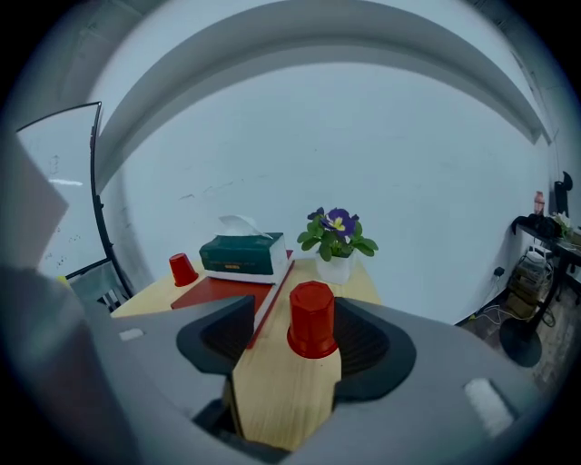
quick q: pixel (x=282, y=286) under 0.2 m from the cam? Yes or no?
no
depth of pixel (x=277, y=265)
(Unit: m)
approximately 0.233 m
Identify the one closer to the camera: pixel (x=244, y=291) or pixel (x=298, y=192).
pixel (x=244, y=291)
Does pixel (x=264, y=116) lie farther from the camera than pixel (x=385, y=288)? Yes or no?
no
How far from the camera would you say pixel (x=226, y=193) is (m)?
approximately 0.390 m
